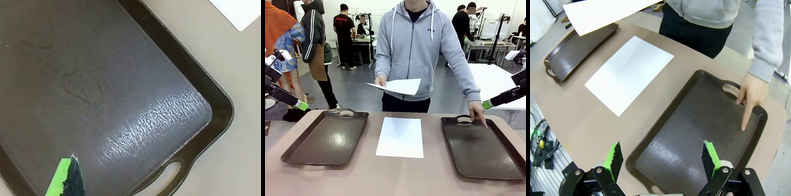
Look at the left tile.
Q1. At what distance from the camera does the point at <194, 72> appear? A rough figure will do. Tell me briefly.
A1. 428 mm from the camera.

Q2. Estimate the distance from the camera to the point at <122, 106>. A rough figure will do. Tell me briefly.
A2. 433 mm.

Q3. How far away does the point at <114, 151> sit from the point where this was shot? A rough figure will do. Tell me briefly.
A3. Approximately 421 mm.

Q4. what is distance of the point at <252, 29> to the camera
A rough figure will do. Answer in a sentence.
A4. It's about 459 mm away.

Q5. The point at <219, 98> — depth? A rough figure will do. Tell me briefly.
A5. Roughly 417 mm.

